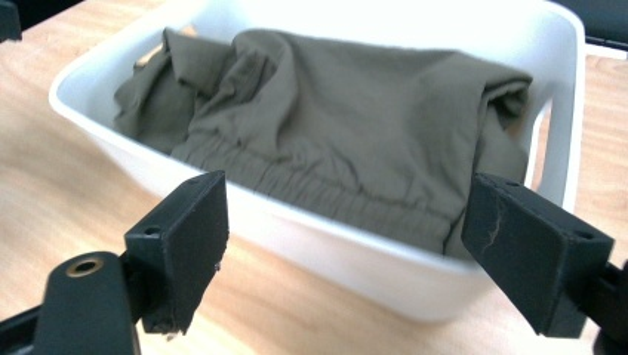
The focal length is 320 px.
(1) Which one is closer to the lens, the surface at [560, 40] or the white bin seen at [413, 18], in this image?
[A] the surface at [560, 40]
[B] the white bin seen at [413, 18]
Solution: A
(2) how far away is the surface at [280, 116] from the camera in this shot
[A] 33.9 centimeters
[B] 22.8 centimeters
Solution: B
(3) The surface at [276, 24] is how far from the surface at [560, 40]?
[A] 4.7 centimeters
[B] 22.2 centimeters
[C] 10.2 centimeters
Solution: B
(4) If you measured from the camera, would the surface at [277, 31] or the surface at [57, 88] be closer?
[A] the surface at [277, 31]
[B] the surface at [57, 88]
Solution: B
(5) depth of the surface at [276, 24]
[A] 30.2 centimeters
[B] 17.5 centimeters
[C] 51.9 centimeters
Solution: A
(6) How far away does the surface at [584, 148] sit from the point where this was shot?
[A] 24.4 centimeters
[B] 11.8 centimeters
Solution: A
